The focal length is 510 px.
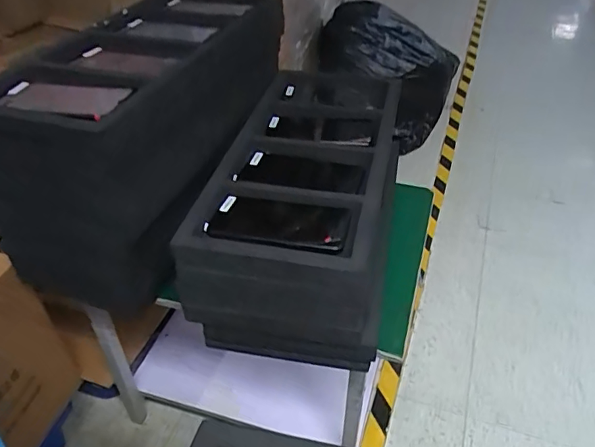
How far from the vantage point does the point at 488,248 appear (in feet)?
5.08

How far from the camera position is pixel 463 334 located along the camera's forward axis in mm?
1299

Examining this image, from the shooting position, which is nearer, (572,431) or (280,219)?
(280,219)

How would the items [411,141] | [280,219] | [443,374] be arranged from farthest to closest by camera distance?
[411,141] → [443,374] → [280,219]

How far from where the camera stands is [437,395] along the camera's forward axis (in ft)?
3.86

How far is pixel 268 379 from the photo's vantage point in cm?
106.7

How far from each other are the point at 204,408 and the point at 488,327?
735mm

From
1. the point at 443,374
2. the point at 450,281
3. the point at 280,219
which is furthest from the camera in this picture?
the point at 450,281

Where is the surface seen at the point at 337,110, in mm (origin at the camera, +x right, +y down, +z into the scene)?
(67, -186, 841)

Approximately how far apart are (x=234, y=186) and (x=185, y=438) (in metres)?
0.68

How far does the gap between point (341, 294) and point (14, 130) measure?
1.349 ft

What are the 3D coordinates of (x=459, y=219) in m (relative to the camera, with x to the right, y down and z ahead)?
(0.537, -0.014, 1.684)

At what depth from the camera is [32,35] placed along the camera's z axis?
1.05 meters

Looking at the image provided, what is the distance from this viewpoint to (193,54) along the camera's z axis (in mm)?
726

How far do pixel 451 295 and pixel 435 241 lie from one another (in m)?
0.22

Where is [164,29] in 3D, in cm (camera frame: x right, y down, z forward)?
(-21.4, -31.0, 81.7)

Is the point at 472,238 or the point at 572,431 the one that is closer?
the point at 572,431

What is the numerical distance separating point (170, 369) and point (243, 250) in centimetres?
65.8

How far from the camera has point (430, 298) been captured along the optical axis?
1.40 meters

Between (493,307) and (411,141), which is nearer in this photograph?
(493,307)

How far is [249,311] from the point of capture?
23.75 inches

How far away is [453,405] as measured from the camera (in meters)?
1.16

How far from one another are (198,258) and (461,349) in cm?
92.0
